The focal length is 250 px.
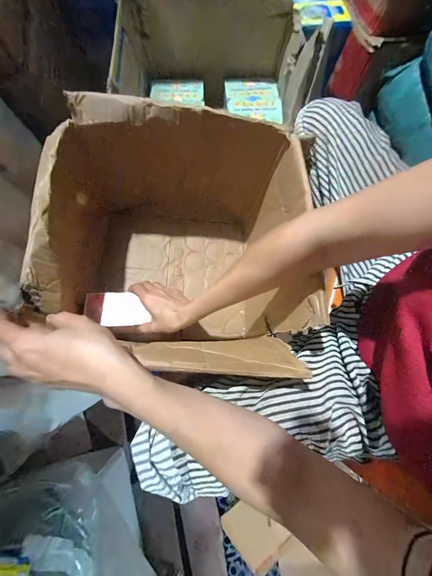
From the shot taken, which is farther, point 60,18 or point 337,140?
point 60,18

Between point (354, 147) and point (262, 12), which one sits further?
point (262, 12)

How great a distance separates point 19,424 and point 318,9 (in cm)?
115.5

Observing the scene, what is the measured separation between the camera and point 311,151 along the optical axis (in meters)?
0.47

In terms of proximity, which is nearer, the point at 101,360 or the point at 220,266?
the point at 101,360

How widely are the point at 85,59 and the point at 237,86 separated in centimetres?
37.4

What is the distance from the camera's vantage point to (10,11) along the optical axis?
1.616 feet

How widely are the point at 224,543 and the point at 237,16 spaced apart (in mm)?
1330

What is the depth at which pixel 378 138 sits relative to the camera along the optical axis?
41.2cm

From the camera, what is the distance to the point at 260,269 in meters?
0.28

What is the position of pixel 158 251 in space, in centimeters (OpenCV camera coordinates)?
(-13.3, -8.3, 56.3)

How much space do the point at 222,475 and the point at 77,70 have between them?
2.811 ft

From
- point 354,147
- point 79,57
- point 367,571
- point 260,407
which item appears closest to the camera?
point 367,571

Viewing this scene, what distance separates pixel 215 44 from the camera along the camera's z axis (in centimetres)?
59.1

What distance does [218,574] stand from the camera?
2.242 ft

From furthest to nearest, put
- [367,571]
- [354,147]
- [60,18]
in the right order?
[60,18], [354,147], [367,571]

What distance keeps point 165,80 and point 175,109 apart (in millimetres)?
409

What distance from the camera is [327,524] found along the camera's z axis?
19.9 cm

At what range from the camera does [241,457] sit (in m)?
0.22

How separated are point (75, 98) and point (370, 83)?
2.973 feet

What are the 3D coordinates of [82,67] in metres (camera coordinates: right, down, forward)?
(-0.322, -0.532, 0.591)

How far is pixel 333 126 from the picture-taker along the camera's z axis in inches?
17.09

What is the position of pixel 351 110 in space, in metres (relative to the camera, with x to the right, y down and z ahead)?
(0.237, -0.312, 0.431)
